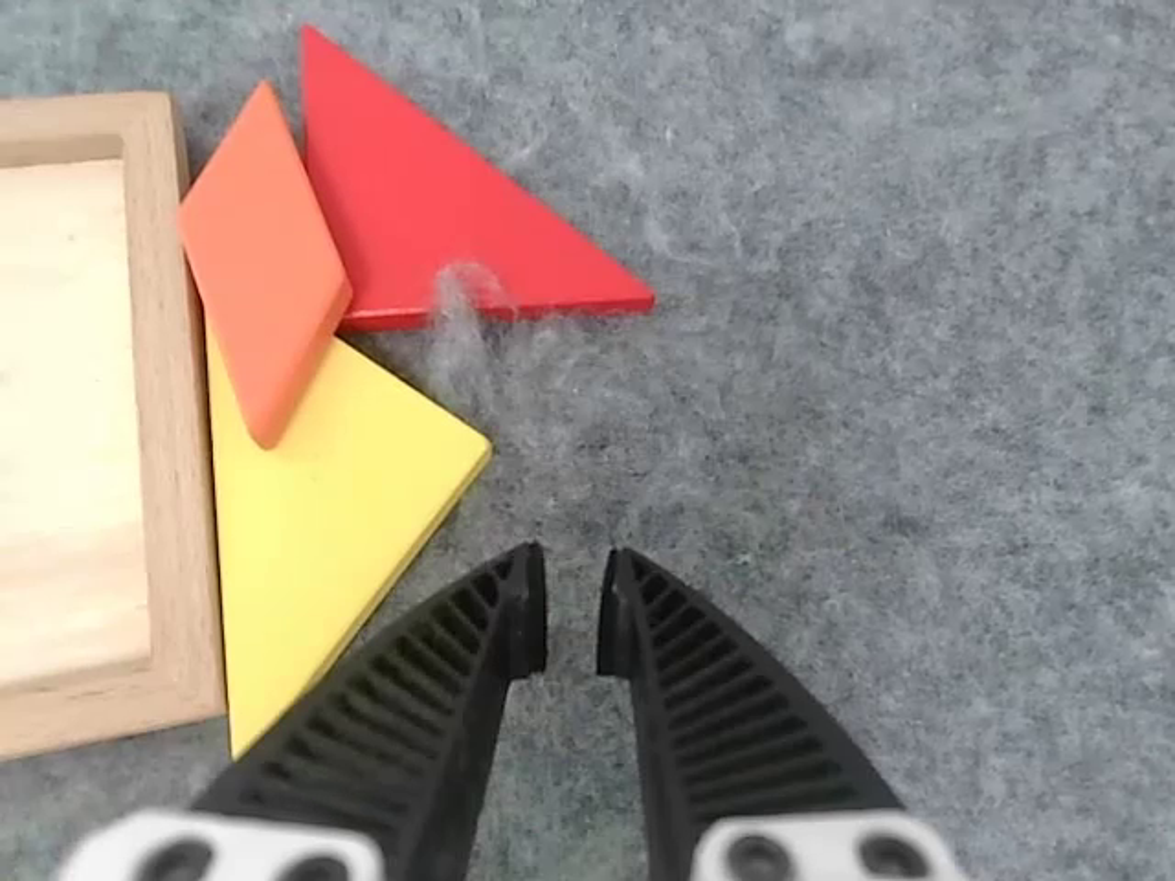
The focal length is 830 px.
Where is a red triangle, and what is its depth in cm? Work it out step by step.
Location: (414, 206)
Edges: (352, 329), (482, 160)
Size in pixels = √((482 − 352)² + (329 − 160)²) = 213 px
Actual size ≈ 4.5 cm
Distance from the camera = focal length × actual size ÷ size in pixels = 830 × 4.5 ÷ 213 = 17.5 cm
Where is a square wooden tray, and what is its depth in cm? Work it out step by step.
Location: (107, 533)
Edges: (111, 94), (111, 735)
Size in pixels = 735 − 94 = 641 px
Actual size ≈ 12.0 cm
Distance from the camera = focal length × actual size ÷ size in pixels = 830 × 12.0 ÷ 641 = 15.5 cm
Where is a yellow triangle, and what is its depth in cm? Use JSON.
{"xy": [327, 512], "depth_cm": 14.6}
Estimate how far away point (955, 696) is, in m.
0.162
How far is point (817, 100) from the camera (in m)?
0.199
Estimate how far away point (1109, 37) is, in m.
0.221
